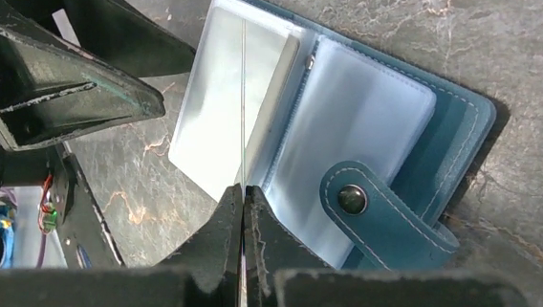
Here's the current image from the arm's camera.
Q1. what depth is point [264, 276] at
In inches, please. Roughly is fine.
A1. 3 inches

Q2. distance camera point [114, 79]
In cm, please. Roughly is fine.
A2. 19 centimetres

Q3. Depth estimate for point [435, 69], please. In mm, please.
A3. 139 millimetres

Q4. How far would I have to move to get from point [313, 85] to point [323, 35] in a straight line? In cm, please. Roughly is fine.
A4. 2 centimetres

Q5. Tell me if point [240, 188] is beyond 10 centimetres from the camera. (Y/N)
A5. Y

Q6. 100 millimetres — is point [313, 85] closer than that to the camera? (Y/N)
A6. N

